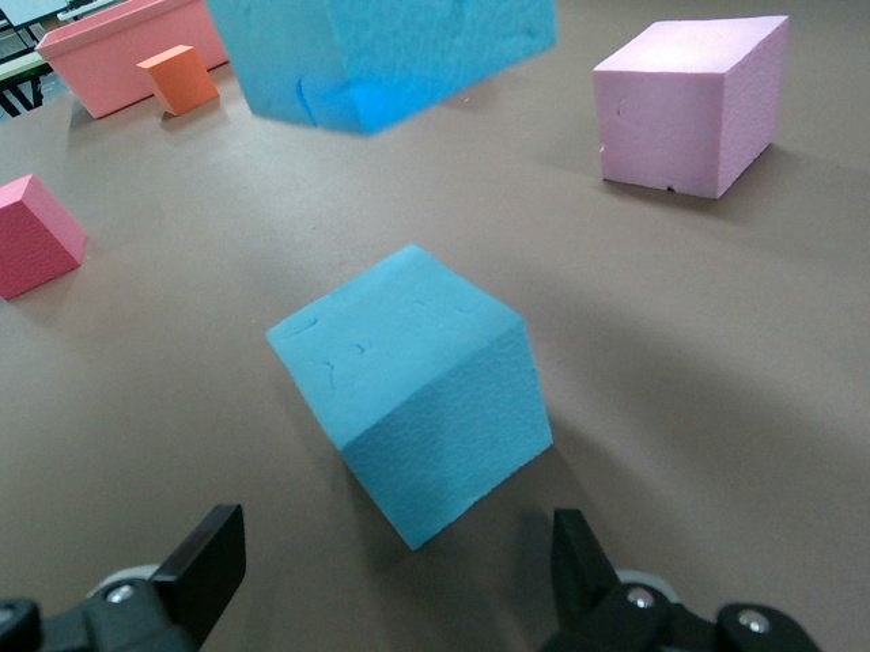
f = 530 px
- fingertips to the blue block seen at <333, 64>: 128 mm
